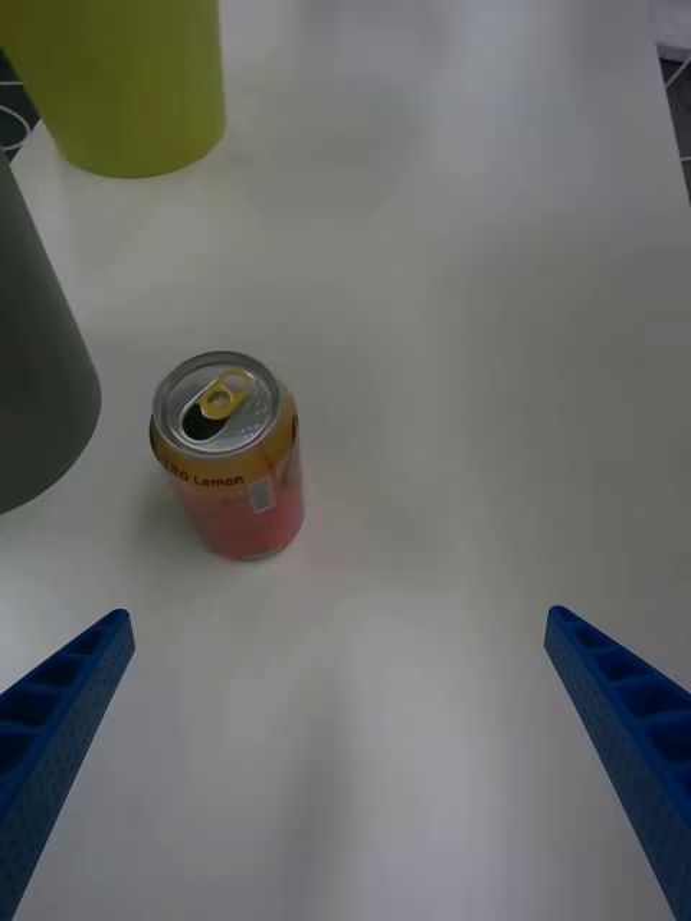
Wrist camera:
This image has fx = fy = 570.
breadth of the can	6.2 cm
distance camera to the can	23.8 cm
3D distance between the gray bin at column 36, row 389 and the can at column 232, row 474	14.4 cm
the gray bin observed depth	30.4 cm
